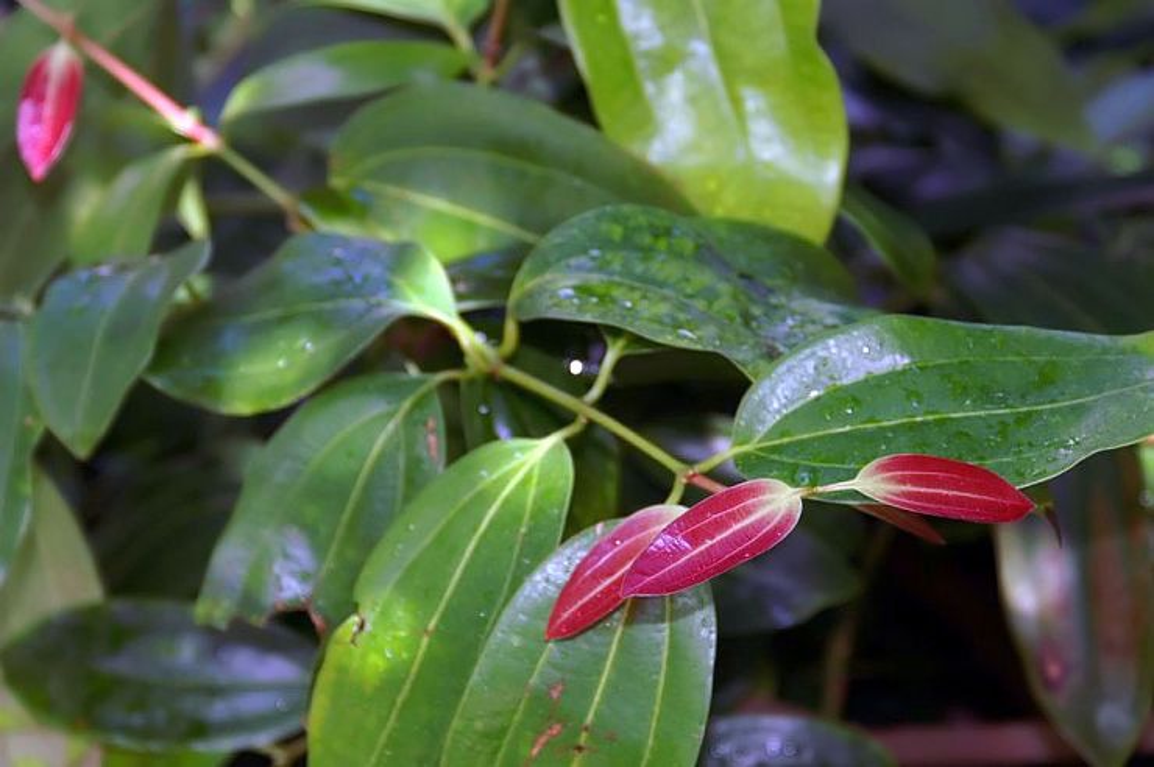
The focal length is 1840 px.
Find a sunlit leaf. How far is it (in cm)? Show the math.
Pixel: (295, 321)
Edges: (155, 384), (435, 262)
Apparent size = sqrt((435 - 155)**2 + (384 - 262)**2) = 305 px
Real size ~ 9.8 cm
Depth = focal length * real size / apparent size = 1840 * 9.8 / 305 = 59.1 cm
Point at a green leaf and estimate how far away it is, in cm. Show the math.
Pixel: (482, 167)
Edges: (332, 155), (679, 195)
Apparent size = sqrt((679 - 332)**2 + (195 - 155)**2) = 349 px
Real size ~ 12.1 cm
Depth = focal length * real size / apparent size = 1840 * 12.1 / 349 = 63.8 cm
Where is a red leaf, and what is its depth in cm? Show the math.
Pixel: (715, 537)
Edges: (621, 590), (797, 491)
Apparent size = sqrt((797 - 621)**2 + (590 - 491)**2) = 202 px
Real size ~ 5.3 cm
Depth = focal length * real size / apparent size = 1840 * 5.3 / 202 = 48.3 cm
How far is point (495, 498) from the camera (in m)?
0.54
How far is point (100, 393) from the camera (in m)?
0.57
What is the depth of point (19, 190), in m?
0.75
